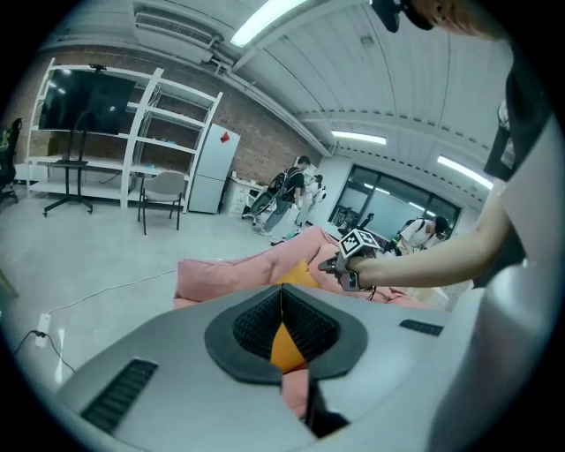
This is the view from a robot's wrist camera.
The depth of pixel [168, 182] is 44 inches.
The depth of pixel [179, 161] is 80 inches.
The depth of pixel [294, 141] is 138 inches.
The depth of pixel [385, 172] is 133 inches.
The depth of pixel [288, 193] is 82 inches.
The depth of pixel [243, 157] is 112 inches.
